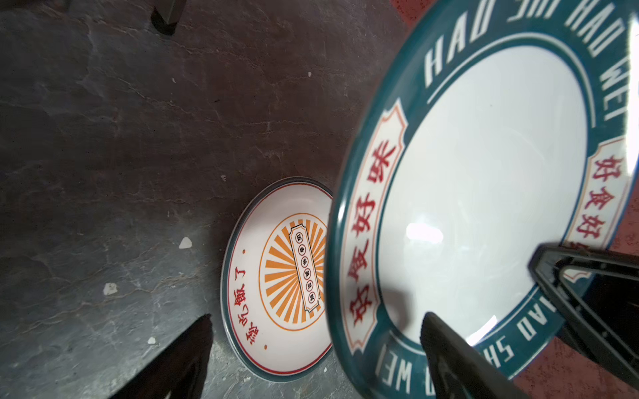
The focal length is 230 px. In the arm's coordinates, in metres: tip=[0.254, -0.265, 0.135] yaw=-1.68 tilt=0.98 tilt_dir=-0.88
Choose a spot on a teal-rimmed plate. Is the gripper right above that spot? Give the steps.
Teal-rimmed plate: pixel (491, 161)
Going straight down, the gripper lands at: (315, 328)
Gap right in the image ~ 0.043 m
Gap up in the image ~ 0.064 m
Image right, in the arm's axes = (cos(yaw), sin(yaw)) = (cos(-1.68), sin(-1.68)) = (-0.109, -0.994)
Image up, in the arm's axes = (-sin(yaw), cos(yaw)) = (0.994, -0.109)
Move = gap right * image right + gap up * image up = 0.043 * (-0.109, -0.994) + 0.064 * (0.994, -0.109) = (0.059, -0.050) m
Target = tip + move = (0.254, -0.265) + (0.059, -0.050) = (0.313, -0.315) m
Length of the move = sqrt(0.059**2 + (-0.050)**2) = 0.077 m
Lined up (within 0.02 m)? 0.077 >= 0.02, so no
